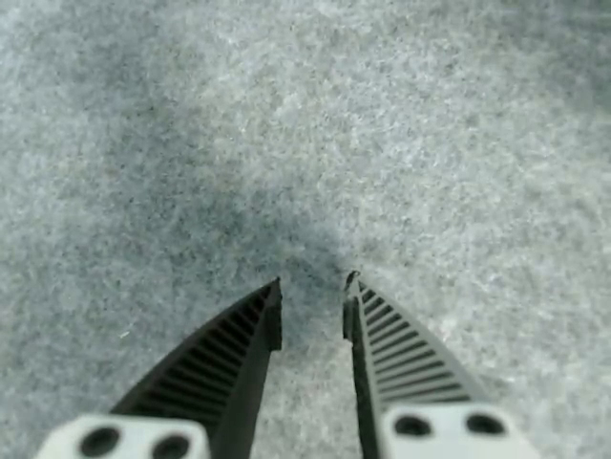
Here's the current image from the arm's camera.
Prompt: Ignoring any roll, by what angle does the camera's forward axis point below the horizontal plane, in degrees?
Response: Approx. 80 degrees

